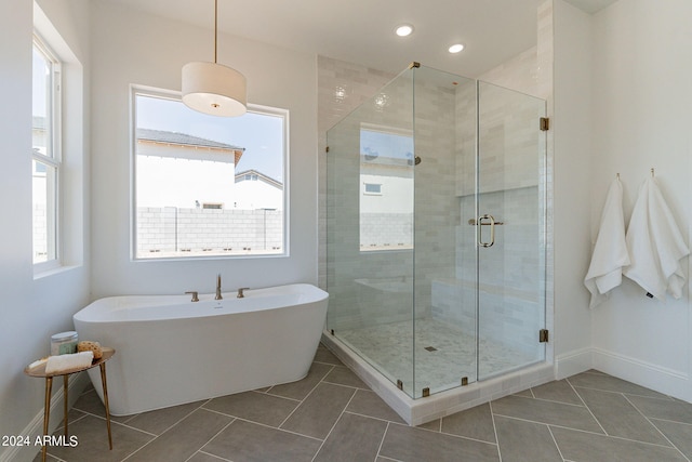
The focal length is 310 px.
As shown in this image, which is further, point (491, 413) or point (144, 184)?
point (144, 184)

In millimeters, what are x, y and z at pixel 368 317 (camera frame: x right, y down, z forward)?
(208, 812, 2893)

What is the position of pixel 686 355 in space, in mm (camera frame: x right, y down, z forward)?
(2307, 843, 2090)

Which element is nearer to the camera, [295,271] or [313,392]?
[313,392]

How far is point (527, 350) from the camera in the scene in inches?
101

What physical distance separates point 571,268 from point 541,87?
4.94 ft

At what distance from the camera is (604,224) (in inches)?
95.9

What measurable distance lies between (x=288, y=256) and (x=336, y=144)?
49.4 inches

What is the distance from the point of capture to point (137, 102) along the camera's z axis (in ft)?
8.82

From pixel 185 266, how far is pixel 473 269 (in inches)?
99.0

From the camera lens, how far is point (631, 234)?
2299 mm

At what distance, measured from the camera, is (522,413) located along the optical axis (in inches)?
77.3

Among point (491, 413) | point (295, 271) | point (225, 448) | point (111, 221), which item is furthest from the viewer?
point (295, 271)

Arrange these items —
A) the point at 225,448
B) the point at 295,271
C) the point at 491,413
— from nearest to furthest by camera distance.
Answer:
the point at 225,448
the point at 491,413
the point at 295,271

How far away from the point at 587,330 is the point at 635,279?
0.60 metres

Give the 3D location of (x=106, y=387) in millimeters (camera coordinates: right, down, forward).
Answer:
(-1363, 892, 1754)

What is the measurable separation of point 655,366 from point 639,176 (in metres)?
1.39

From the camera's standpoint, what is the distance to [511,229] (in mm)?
2678

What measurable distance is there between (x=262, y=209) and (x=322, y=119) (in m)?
1.14

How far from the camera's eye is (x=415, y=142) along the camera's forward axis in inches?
95.0

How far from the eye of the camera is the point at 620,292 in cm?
246

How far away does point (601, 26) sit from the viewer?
2.53 metres

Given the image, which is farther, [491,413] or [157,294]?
[157,294]
